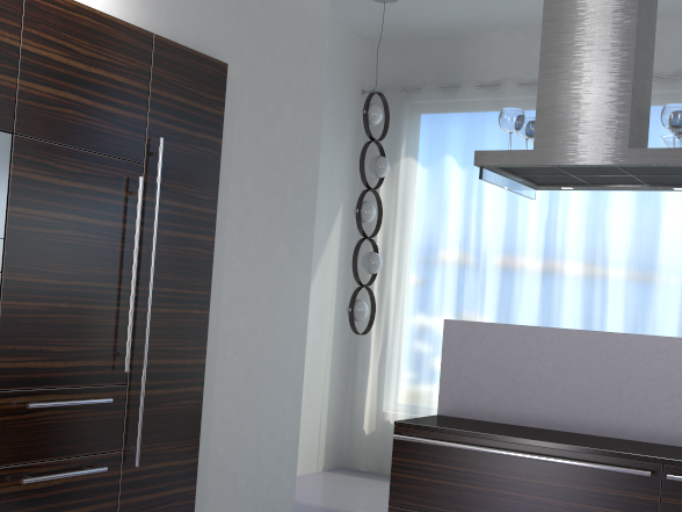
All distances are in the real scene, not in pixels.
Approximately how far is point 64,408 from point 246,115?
196 cm

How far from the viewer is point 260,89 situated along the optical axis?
18.3ft

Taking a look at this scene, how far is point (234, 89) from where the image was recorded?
5.35 metres

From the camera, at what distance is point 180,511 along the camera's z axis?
196 inches

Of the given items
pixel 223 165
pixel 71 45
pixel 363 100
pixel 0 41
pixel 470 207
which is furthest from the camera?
pixel 363 100

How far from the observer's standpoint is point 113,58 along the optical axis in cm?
442

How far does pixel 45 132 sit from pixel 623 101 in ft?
8.11

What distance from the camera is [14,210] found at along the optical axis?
3944mm

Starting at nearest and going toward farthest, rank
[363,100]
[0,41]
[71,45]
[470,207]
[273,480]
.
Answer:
[0,41], [71,45], [273,480], [470,207], [363,100]

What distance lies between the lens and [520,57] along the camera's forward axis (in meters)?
7.96

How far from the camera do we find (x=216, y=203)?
16.9 ft

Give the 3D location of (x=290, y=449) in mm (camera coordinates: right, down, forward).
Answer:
(-297, 1138, 6007)

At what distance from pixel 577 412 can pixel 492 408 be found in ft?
1.25

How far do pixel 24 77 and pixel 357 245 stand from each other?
348 cm

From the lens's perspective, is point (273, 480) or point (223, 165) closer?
point (223, 165)

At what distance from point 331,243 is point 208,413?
307 cm

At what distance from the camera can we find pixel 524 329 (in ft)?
15.3

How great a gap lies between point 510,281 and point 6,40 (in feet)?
15.7

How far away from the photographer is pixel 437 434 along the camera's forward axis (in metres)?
4.30

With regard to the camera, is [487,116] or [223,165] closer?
[223,165]

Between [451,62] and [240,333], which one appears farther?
[451,62]

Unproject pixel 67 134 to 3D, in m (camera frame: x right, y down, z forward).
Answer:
(-1.13, -0.50, 4.19)

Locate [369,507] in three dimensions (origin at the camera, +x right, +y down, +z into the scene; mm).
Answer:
(187, 1671, 6812)
